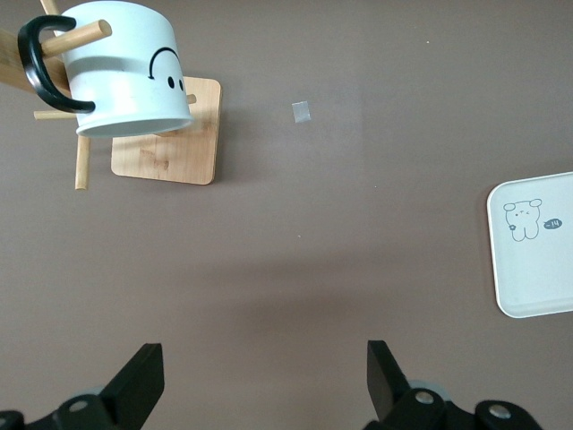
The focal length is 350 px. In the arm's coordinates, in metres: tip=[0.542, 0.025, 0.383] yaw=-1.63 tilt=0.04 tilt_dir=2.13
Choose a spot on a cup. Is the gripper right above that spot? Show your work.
Cup: pixel (126, 71)
Going straight down, the gripper lands at: (291, 230)
Offset right in the picture ≈ -0.111 m
Offset up in the picture ≈ 0.162 m
Picture right, in the arm's axes = (cos(yaw), sin(yaw)) = (cos(-1.63), sin(-1.63)) = (-0.059, -0.998)
Picture up, in the arm's axes = (-sin(yaw), cos(yaw)) = (0.998, -0.059)
Move = offset right × picture right + offset up × picture up = -0.111 × (-0.059, -0.998) + 0.162 × (0.998, -0.059) = (0.168, 0.101) m
Goal = tip + move = (0.542, 0.025) + (0.168, 0.101) = (0.710, 0.126) m
Length of the move = √(0.168² + 0.101²) = 0.196 m
Lined up (within 0.02 m)? 0.196 ≥ 0.02, so no
